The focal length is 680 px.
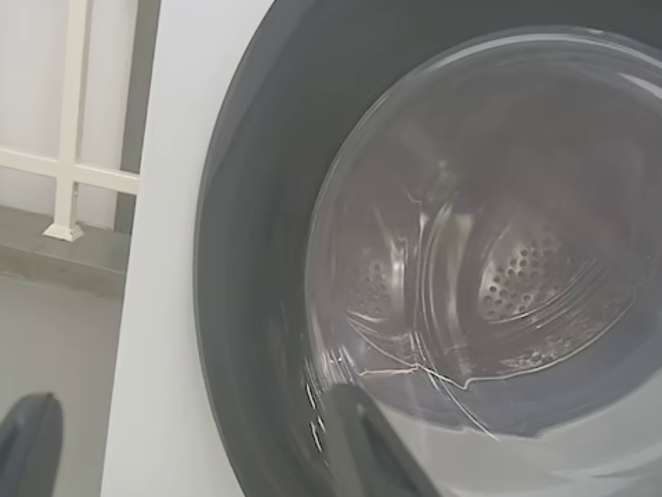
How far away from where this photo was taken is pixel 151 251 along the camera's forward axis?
56.3cm

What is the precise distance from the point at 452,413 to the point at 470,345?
6.2cm

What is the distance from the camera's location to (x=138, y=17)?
1.394m

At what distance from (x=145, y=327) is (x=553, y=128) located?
14.30 inches

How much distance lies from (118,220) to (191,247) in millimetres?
1081

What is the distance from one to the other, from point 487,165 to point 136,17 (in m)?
1.065

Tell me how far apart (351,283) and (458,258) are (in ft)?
0.299

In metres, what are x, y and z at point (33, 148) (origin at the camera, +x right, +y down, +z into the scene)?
(-0.671, -0.229, 1.501)

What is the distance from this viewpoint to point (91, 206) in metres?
1.546

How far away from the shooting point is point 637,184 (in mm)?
576

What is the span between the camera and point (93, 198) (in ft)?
5.049

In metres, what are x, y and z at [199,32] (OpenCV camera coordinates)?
(-0.099, -0.160, 0.524)

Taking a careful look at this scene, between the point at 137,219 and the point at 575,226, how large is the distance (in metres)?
0.354

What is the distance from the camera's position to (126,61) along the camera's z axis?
1446mm

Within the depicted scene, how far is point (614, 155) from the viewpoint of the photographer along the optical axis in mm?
570

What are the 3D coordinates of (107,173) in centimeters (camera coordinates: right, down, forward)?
(-49.1, -16.5, 148.0)

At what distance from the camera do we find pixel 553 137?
56.8cm

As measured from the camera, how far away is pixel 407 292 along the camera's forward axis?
2.004 feet
